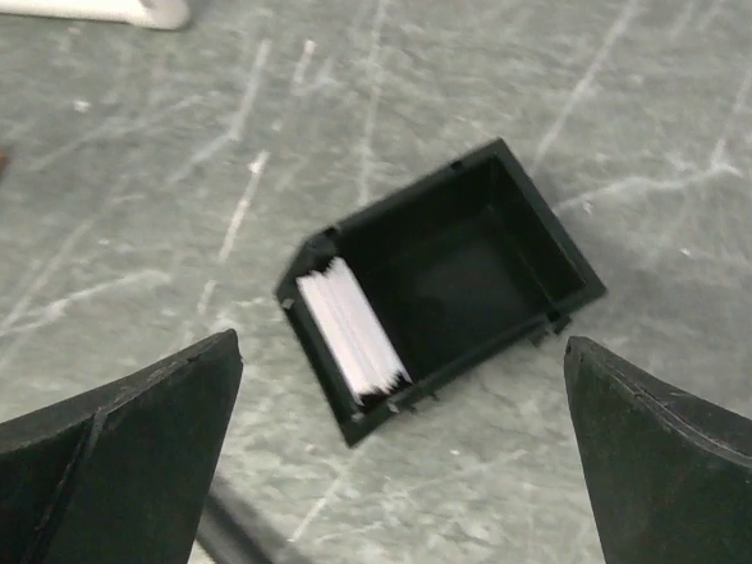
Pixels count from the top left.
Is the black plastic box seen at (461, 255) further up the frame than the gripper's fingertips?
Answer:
yes
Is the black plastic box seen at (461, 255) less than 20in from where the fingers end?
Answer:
yes
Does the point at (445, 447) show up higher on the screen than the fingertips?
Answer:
no
